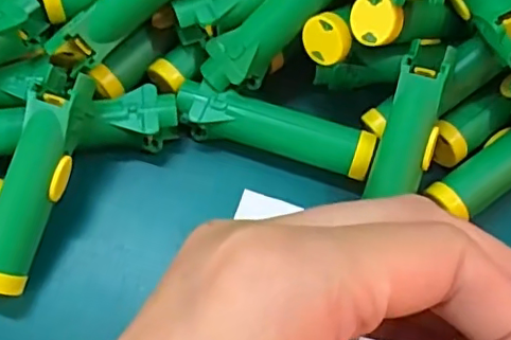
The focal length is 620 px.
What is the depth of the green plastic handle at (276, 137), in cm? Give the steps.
Opposite edges: (176, 103), (373, 154)
True size ≈ 8.3 cm
Size in the image = √((373 - 176)² + (154 - 103)²) = 203 px
Depth = focal length × true size / size in the image = 620 × 8.3 / 203 = 25.3 cm
